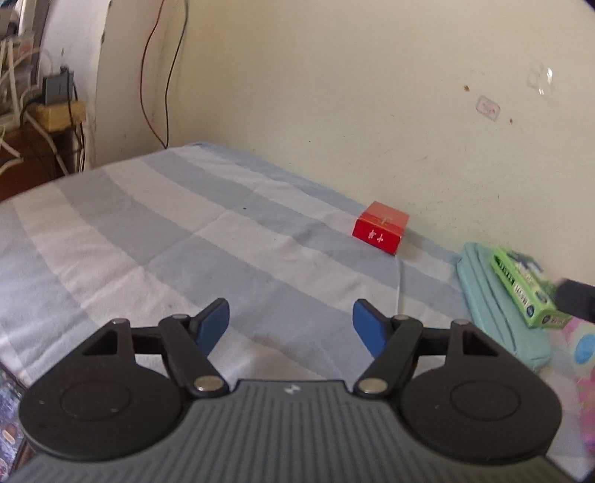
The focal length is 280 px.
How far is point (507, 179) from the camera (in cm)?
30.1
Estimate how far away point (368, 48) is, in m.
0.306
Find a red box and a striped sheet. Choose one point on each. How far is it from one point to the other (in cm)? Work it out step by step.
Red box: pixel (380, 226), depth ≈ 30.0 cm
Striped sheet: pixel (156, 237), depth ≈ 22.2 cm
Difference across the image ≈ 21.7 cm
Depth difference = 30.0 - 22.2 = 7.8 cm
Distance = √(difference across the image² + depth difference²) = √(21.7² + 7.8²) = 23.1 cm
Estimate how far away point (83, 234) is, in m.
0.195
